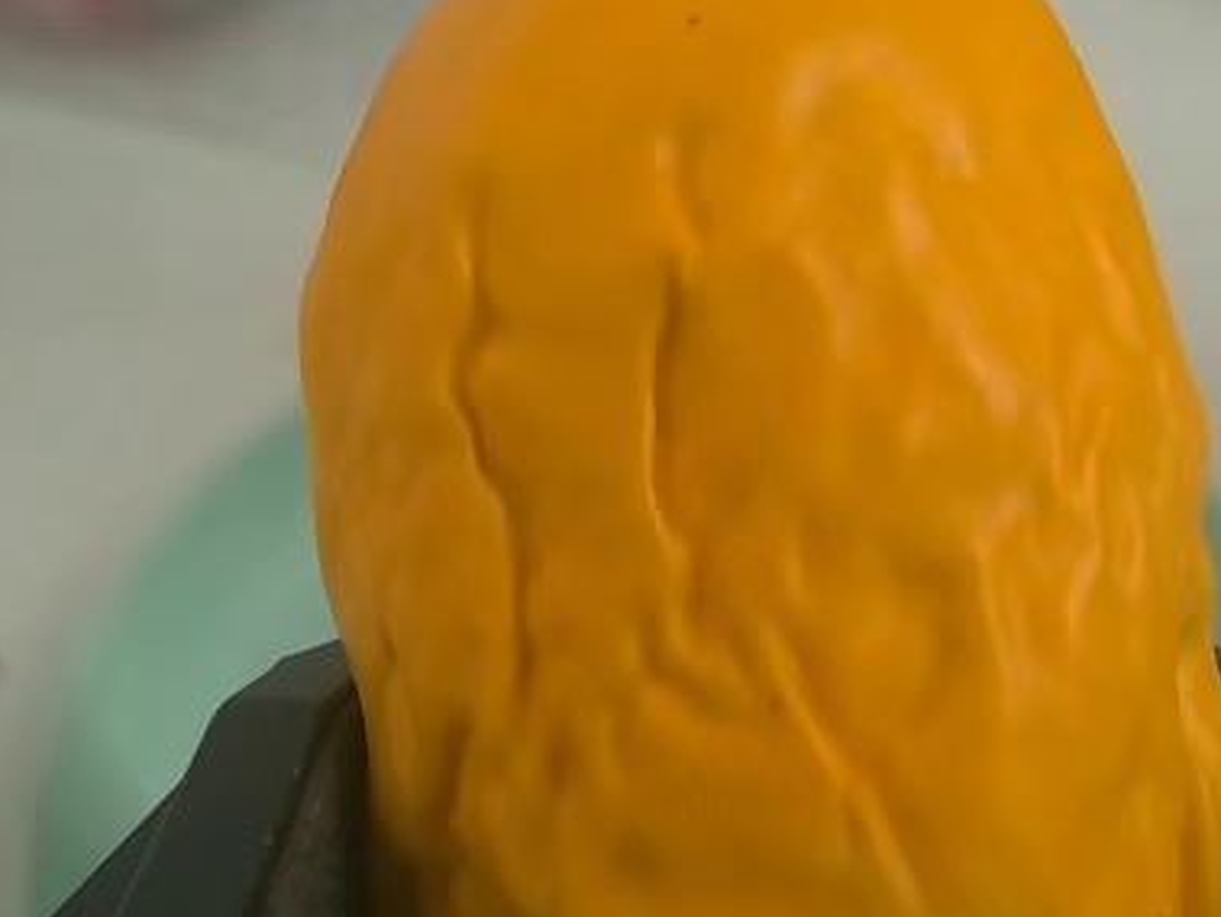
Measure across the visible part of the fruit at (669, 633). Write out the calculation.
Physical span ≈ 4.9 cm
Edges: (358, 674), (1209, 563)
Apparent span = √((1209 - 358)² + (674 - 563)²) = 858 px
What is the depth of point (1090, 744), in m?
0.06
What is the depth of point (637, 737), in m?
0.06
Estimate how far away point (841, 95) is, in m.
0.07
